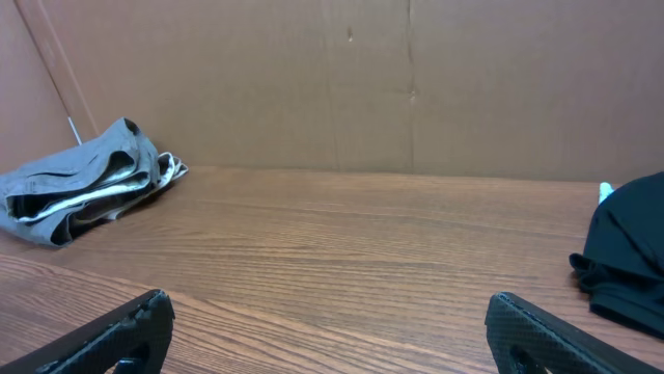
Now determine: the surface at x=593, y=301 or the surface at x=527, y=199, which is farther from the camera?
surface at x=527, y=199

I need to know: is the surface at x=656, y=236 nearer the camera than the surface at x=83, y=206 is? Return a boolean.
true

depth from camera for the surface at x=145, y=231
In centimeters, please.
53.9

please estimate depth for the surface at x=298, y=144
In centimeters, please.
69.8

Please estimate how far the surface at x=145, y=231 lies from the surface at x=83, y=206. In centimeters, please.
10.6

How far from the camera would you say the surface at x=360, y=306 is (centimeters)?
34.7

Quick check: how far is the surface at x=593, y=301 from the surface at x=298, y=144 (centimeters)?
53.3

